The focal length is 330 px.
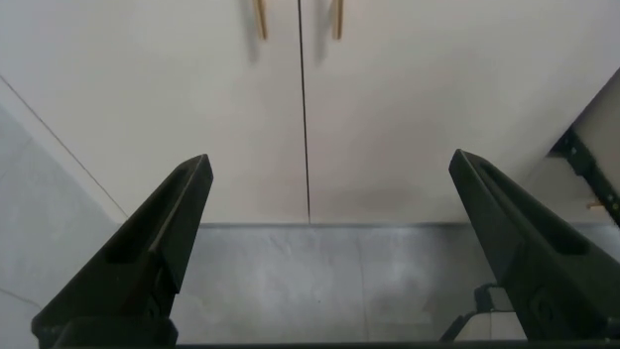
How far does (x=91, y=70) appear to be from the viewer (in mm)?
388

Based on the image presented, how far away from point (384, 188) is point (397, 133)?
0.14m

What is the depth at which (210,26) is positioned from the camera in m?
0.36

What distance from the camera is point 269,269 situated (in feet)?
2.38

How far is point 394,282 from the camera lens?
2.336 feet

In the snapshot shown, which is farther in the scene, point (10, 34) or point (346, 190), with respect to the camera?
point (346, 190)

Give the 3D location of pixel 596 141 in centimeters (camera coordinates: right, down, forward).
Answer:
(41.4, -4.8, 46.7)

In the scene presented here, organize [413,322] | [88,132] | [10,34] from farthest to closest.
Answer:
[413,322] > [88,132] > [10,34]

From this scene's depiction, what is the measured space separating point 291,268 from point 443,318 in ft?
1.11

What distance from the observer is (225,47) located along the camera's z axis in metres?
0.38

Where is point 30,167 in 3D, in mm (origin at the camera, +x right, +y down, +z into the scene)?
(-395, -10, 458)

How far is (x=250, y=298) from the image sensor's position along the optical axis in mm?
692

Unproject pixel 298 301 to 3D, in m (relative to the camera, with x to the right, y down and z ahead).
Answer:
(-0.024, 0.271, 0.690)

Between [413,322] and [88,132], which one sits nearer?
[88,132]

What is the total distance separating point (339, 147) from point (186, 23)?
26.8cm

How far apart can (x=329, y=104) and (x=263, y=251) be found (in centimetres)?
42.3

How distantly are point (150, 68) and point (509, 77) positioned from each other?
1.457 ft

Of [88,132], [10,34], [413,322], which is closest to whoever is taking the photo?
[10,34]

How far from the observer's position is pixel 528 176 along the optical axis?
22.22 inches

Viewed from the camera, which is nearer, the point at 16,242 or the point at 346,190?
the point at 16,242

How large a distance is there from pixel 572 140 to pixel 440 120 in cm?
21.6

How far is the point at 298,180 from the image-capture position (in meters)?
0.57

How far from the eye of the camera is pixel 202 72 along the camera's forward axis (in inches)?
15.77
